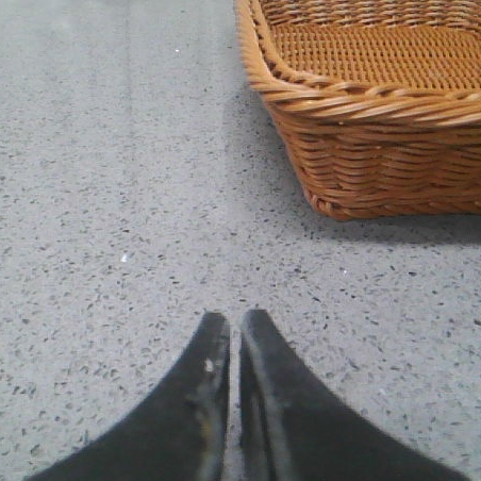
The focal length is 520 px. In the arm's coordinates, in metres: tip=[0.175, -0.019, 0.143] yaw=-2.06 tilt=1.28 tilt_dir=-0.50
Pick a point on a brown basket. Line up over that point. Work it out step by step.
Brown basket: at (403, 130)
Going straight down, the gripper lands at: (221, 469)
Offset right in the image ≈ 0.060 m
Offset up in the image ≈ 0.095 m
Image right, in the arm's axes = (cos(yaw), sin(yaw)) = (cos(-2.06), sin(-2.06)) = (-0.470, -0.883)
Image up, in the arm's axes = (-sin(yaw), cos(yaw)) = (0.883, -0.470)
Move = offset right * image right + offset up * image up = 0.060 * (-0.470, -0.883) + 0.095 * (0.883, -0.470) = (0.056, -0.098) m
Target = tip + move = (0.175, -0.019) + (0.056, -0.098) = (0.231, -0.117) m
Length of the move = sqrt(0.056^2 + (-0.098)^2) = 0.113 m
Lined up before the move (within 0.02 m)? 0.113 >= 0.02, so no
